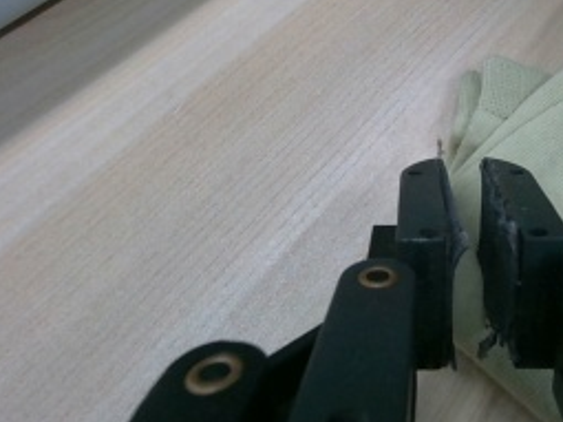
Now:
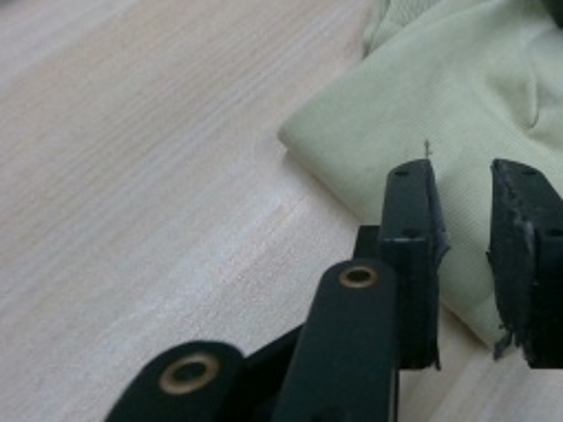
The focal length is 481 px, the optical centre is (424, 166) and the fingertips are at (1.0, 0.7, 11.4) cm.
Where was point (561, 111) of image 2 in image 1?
out of view
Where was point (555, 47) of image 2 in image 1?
out of view
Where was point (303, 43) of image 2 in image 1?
[381, 128]
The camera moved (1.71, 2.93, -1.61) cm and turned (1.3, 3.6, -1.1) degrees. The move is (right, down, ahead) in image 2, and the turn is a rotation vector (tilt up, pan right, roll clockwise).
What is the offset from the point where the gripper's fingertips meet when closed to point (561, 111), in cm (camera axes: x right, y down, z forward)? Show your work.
In image 1: out of view, so can't triangulate
Estimated depth ≈ 12.0 cm
Right of the camera = (x - centre x) * depth / focal length = (561 - 424) * 12.0 / 481 = 3.4 cm
Down from the camera = (y - centre y) * depth / focal length = (111 - 166) * 12.0 / 481 = -1.4 cm
From the fingertips = (right, down, depth) - fingertips = (3.4, -1.4, 12.0) - (1.0, 0.7, 11.4) = (2.4, -2.1, 0.6) cm
If I closed now, would that point be between the fingertips? no
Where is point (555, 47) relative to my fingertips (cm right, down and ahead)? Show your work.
In image 1: out of view, so can't triangulate
Estimated depth ≈ 13.4 cm
Right of the camera = (x - centre x) * depth / focal length = (555 - 424) * 13.4 / 481 = 3.6 cm
Down from the camera = (y - centre y) * depth / focal length = (47 - 166) * 13.4 / 481 = -3.3 cm
From the fingertips = (right, down, depth) - fingertips = (3.6, -3.3, 13.4) - (1.0, 0.7, 11.4) = (2.6, -4.0, 2.0) cm
If I closed now, would that point be between the fingertips? no
